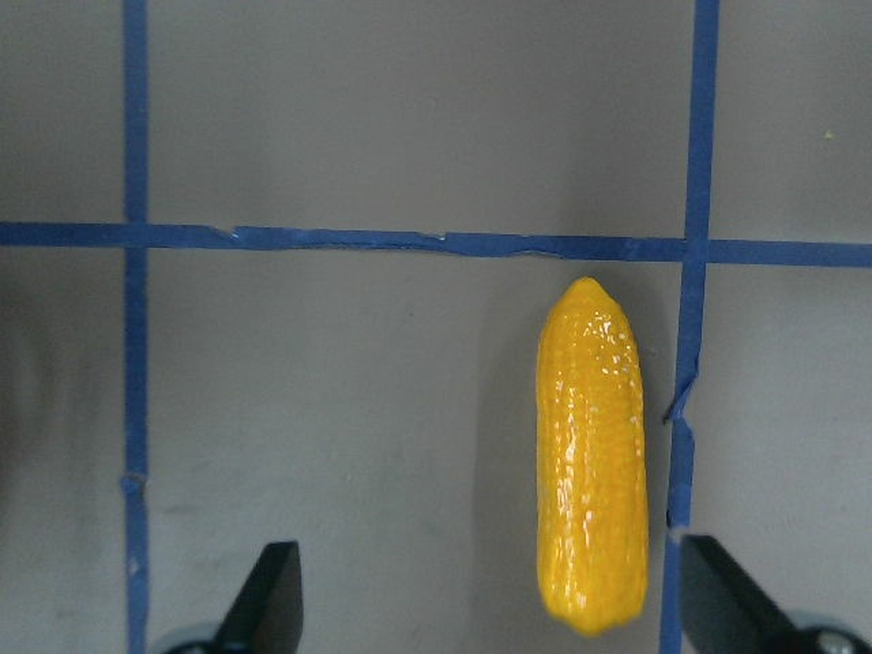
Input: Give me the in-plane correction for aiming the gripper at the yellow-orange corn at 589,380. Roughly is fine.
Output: right 0.04 metres; up 0.03 metres
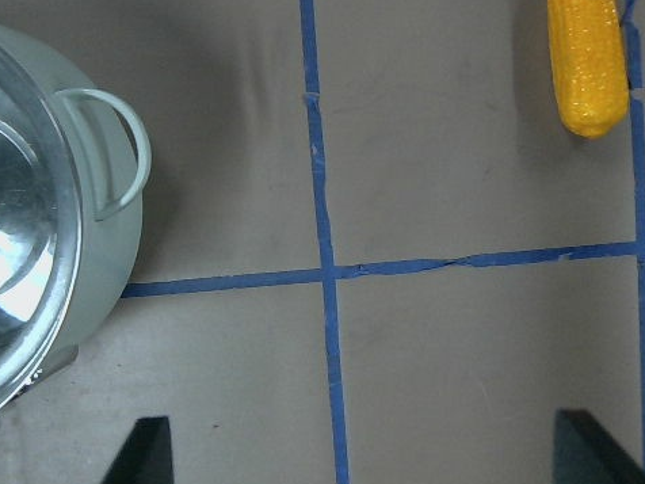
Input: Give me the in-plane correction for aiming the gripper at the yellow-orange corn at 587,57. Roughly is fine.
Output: right 0.17 metres; up 0.13 metres
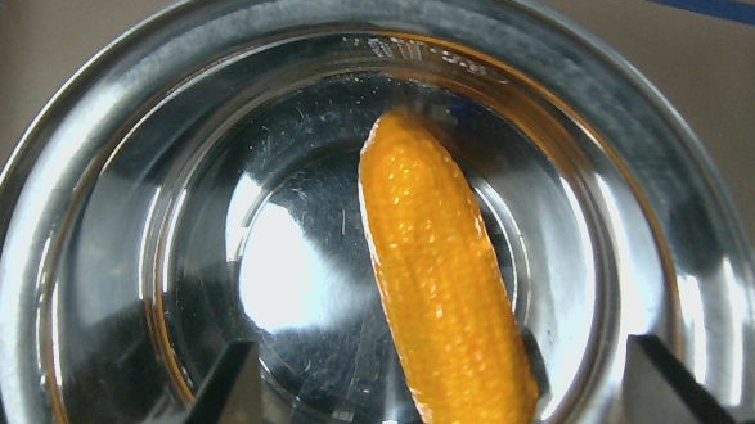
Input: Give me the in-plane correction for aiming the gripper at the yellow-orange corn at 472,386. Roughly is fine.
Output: right 0.02 metres; down 0.05 metres
